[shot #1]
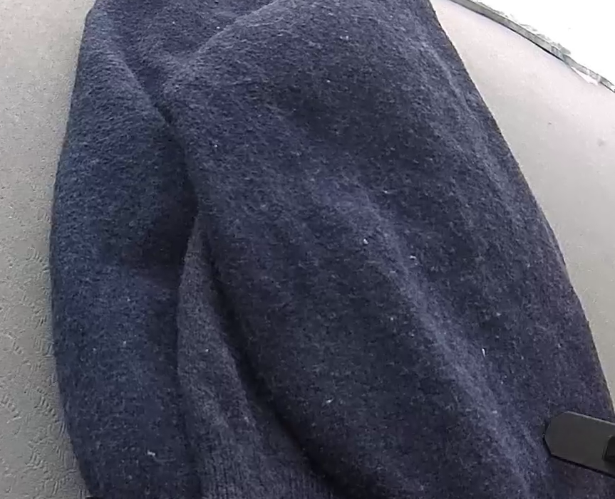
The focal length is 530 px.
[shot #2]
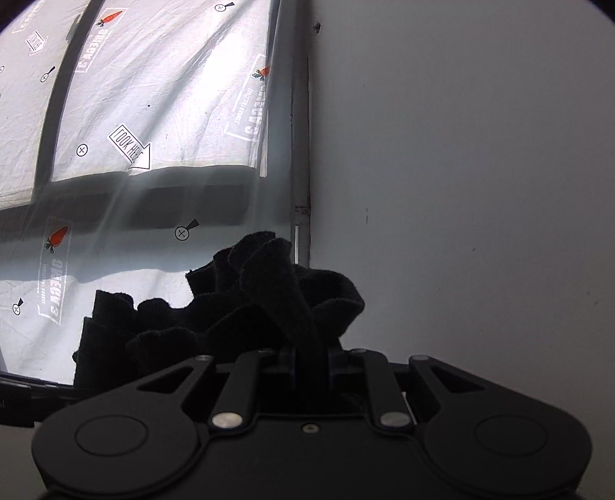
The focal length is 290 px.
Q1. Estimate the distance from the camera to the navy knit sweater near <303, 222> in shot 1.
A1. About 7.0 inches

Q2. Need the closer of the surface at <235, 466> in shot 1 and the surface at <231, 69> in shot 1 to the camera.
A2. The surface at <235, 466> in shot 1

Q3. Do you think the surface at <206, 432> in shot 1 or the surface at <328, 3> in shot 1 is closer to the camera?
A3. The surface at <206, 432> in shot 1

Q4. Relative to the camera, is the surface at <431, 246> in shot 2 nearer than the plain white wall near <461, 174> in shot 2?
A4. No

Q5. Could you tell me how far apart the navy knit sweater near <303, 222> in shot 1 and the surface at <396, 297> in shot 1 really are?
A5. About 1.6 inches

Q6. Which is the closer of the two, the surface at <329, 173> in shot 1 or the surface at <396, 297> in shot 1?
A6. The surface at <396, 297> in shot 1

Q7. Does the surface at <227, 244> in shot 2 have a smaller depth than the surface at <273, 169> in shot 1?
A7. No

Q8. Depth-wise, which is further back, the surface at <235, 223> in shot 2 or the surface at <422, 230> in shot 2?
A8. The surface at <235, 223> in shot 2

